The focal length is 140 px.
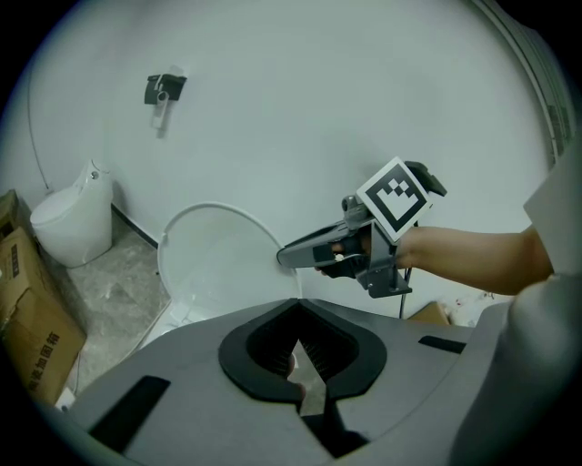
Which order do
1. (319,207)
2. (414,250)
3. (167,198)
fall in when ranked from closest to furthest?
(414,250) < (319,207) < (167,198)

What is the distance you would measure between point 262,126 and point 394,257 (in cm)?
52.8

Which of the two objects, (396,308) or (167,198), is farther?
(396,308)

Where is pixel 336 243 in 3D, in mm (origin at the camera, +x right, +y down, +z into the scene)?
(46, 12, 151)

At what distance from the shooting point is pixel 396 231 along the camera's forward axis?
0.384 feet

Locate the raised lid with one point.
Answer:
[223,259]

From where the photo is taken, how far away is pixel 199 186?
1.752ft

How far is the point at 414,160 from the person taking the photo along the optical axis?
37.2cm

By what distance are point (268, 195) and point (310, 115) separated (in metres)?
0.319

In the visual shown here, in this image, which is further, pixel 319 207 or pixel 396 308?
pixel 396 308

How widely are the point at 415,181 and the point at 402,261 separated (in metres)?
0.101

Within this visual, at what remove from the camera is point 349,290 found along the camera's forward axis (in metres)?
0.661

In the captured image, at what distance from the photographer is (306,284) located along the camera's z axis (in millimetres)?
672

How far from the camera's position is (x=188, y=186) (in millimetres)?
541

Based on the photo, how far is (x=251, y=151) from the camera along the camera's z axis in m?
0.447

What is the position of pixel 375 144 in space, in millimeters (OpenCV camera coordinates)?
(269, -297, 378)

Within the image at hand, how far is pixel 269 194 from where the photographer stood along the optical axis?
513 mm

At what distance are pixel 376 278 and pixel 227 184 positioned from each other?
0.581 metres
